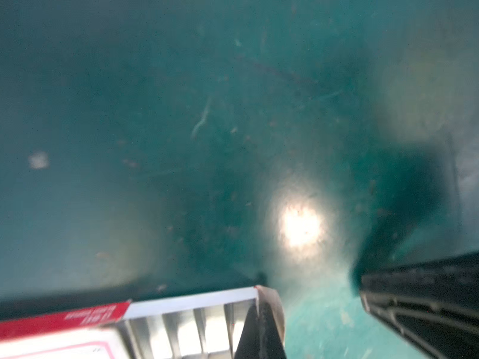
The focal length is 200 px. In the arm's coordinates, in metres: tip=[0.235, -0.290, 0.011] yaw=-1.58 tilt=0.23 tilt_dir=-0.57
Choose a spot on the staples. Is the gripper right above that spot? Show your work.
Staples: at (189, 329)
Where the gripper would land: (258, 304)
Offset right in the image ≈ -0.033 m
Offset up in the image ≈ -0.010 m
Image right, in the arm's axes = (cos(yaw), sin(yaw)) = (cos(-1.58), sin(-1.58)) = (-0.009, -1.000)
Image up, in the arm's axes = (-sin(yaw), cos(yaw)) = (1.000, -0.009)
Move = offset right × image right + offset up × image up = -0.033 × (-0.009, -1.000) + (-0.010) × (1.000, -0.009) = (-0.010, 0.033) m
Target = tip + move = (0.235, -0.290) + (-0.010, 0.033) = (0.225, -0.257) m
Distance to move = √((-0.010)² + 0.033²) = 0.034 m
Lined up (within 0.02 m)? 0.034 ≥ 0.02, so no
